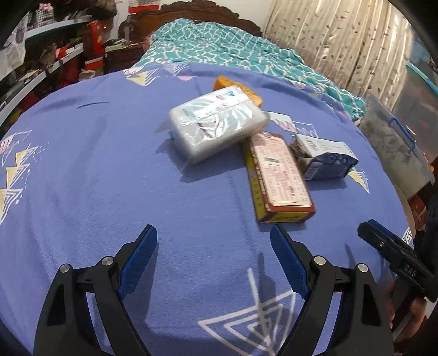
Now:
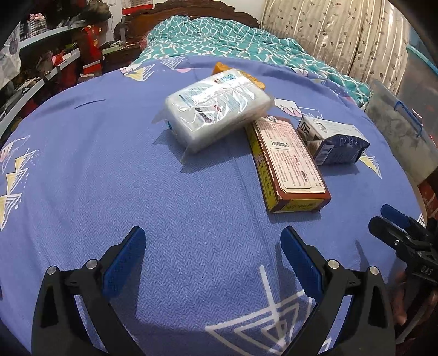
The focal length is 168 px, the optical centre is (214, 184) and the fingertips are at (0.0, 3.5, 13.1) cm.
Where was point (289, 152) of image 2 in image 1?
[279, 168]
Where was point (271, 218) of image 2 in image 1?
[260, 227]
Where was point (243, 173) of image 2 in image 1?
[237, 185]
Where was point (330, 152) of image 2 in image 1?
[319, 169]
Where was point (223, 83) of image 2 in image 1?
[224, 100]
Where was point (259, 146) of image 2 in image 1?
[252, 161]
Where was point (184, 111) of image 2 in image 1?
[187, 126]
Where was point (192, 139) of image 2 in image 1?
[193, 152]
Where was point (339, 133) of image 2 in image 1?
[328, 151]
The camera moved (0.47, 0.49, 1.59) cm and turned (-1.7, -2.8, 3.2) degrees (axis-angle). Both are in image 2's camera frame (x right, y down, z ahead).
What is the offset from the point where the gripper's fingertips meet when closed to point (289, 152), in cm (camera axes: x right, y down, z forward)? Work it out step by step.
In image 1: (279, 168)
Lens distortion: small
With the camera's turn undone = (279, 168) rotated by (1.7, 2.8, -3.2) degrees = (288, 159)
Parallax in y = 159 − 152 = 7 px, too small to triangulate
Estimated depth ≈ 15.0 cm
Right of the camera ≈ 7.2 cm
Down from the camera ≈ -3.0 cm
From the fingertips = (right, down, depth) − fingertips = (7.2, -3.0, 15.0) − (0.0, 3.5, 13.1) = (7.2, -6.5, 1.9) cm
Would the fingertips close on that exact spot? no
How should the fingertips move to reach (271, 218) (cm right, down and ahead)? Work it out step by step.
In image 1: (260, 227)
Lens distortion: small
With the camera's turn undone = (260, 227) rotated by (1.7, 2.8, -3.2) degrees = (271, 219)
Parallax in y = 219 − 218 = 1 px, too small to triangulate
Estimated depth ≈ 13.5 cm
Right of the camera ≈ 4.8 cm
Down from the camera ≈ 2.9 cm
From the fingertips = (right, down, depth) − fingertips = (4.8, 2.9, 13.5) − (0.0, 3.5, 13.1) = (4.8, -0.6, 0.4) cm
Would the fingertips close on that exact spot? maybe
